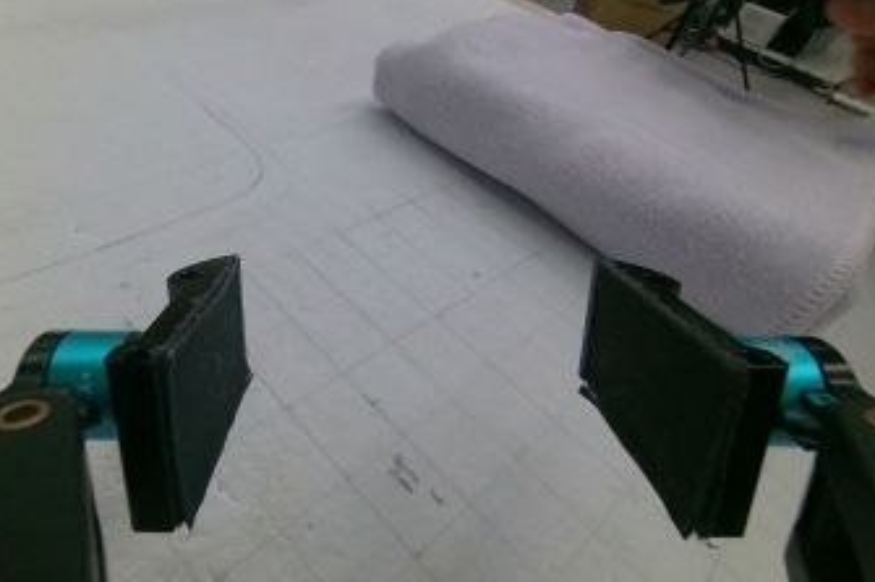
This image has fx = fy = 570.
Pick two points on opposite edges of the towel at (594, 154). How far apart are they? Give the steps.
Physical size ≈ 19.6 cm
Endpoints: (374, 86), (873, 241)
Apparent size = √((873 - 374)² + (241 - 86)²) = 523 px
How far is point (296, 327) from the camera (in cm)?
16.8
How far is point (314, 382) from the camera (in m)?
0.155
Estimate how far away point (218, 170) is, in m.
0.219
